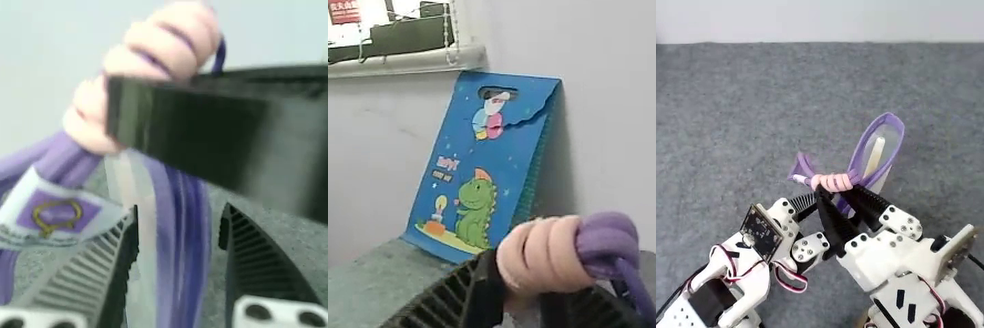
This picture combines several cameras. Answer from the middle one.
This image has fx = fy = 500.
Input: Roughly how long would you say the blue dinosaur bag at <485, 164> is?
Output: 262 millimeters.
